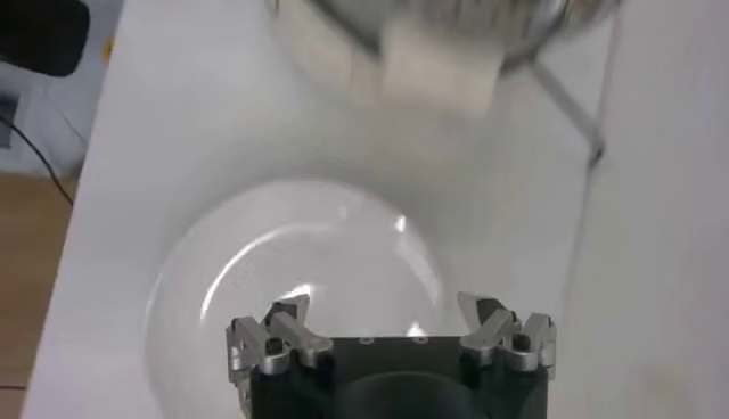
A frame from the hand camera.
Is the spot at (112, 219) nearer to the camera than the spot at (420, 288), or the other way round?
the spot at (112, 219)

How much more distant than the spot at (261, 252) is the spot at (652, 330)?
162mm

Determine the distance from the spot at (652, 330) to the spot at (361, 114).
532mm

